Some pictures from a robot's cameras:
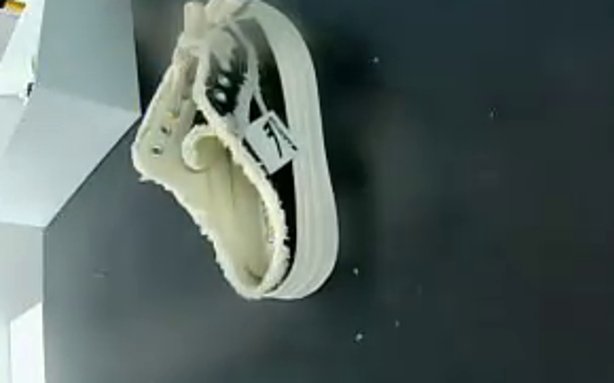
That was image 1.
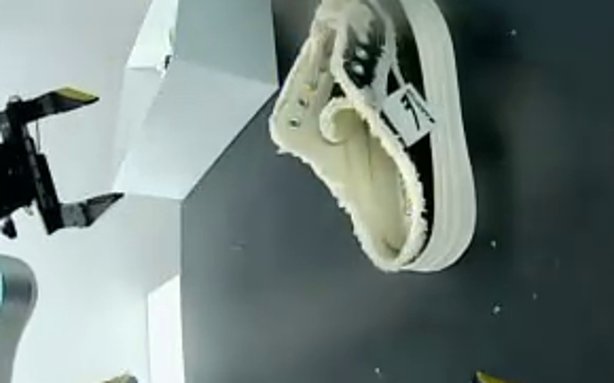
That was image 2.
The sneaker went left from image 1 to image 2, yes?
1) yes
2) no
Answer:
2) no
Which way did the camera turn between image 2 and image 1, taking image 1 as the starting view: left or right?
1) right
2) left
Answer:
2) left
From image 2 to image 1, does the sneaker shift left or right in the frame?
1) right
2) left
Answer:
2) left
